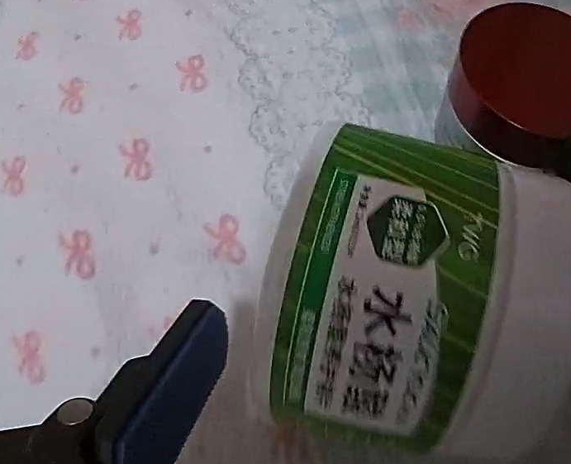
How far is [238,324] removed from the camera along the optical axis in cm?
13.1

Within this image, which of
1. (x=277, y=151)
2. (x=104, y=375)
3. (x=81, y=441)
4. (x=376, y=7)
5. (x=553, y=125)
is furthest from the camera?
(x=376, y=7)

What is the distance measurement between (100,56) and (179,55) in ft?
0.103

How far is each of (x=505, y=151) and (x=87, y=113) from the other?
0.130 metres

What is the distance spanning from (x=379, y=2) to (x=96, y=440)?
0.165 m

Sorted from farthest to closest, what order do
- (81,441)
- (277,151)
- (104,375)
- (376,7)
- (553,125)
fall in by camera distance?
(376,7), (277,151), (104,375), (553,125), (81,441)

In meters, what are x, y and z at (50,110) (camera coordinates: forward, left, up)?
(0.161, 0.083, 0.038)

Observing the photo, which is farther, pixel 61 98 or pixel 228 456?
pixel 61 98

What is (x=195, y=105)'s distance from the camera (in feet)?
0.516

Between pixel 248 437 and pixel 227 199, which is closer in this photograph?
pixel 248 437

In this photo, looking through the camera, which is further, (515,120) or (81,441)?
(515,120)

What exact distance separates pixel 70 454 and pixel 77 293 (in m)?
0.069

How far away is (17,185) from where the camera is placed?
0.493 ft

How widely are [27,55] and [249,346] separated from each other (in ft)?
0.456

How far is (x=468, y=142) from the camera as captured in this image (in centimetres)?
11.7

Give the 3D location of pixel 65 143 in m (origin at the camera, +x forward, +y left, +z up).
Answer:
(0.155, 0.073, 0.026)

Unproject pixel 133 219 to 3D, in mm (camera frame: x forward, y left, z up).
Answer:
(144, 44, 3)

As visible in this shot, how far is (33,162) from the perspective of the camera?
0.153m

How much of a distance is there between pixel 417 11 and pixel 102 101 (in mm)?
116

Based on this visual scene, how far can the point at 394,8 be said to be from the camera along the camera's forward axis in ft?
0.558

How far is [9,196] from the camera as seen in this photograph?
14.9 centimetres

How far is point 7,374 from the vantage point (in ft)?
0.418

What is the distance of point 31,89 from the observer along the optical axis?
6.51 inches
